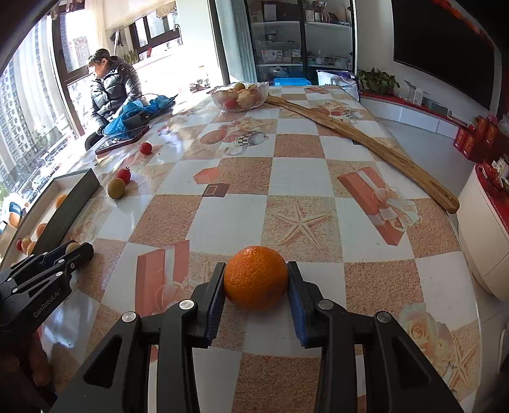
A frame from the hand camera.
> Say the depth of the orange @ x=257, y=271. Answer in centimeters. Just the number.
9.4
> 1 cm of clearance, enough for the orange @ x=257, y=271? Return a boolean.
false
> depth of the long wooden stick @ x=318, y=118
Answer in centimeters. Just the number.
27.2
